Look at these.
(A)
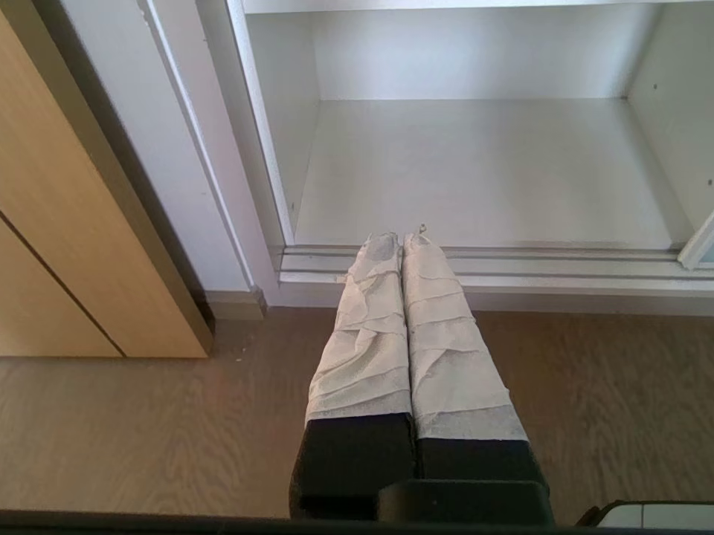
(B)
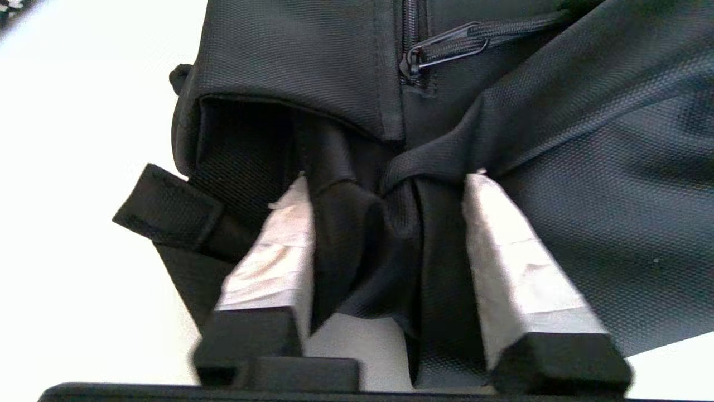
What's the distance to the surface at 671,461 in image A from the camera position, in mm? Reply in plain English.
About 714 mm from the camera.
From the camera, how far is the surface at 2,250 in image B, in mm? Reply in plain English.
Roughly 289 mm.
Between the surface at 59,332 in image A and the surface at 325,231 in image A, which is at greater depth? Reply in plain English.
The surface at 325,231 in image A is the farther one.
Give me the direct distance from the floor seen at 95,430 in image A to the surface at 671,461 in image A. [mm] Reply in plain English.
approx 881 mm
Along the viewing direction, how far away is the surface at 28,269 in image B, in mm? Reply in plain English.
312 mm from the camera.
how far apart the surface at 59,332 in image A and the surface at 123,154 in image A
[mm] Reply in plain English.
I get 336 mm.
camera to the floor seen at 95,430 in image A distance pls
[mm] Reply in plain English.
It's about 759 mm away.
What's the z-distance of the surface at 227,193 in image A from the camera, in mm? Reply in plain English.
The depth is 658 mm.
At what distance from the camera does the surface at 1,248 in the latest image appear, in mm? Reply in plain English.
Roughly 288 mm.
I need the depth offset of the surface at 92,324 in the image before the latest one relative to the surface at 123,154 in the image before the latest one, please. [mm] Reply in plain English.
130 mm.
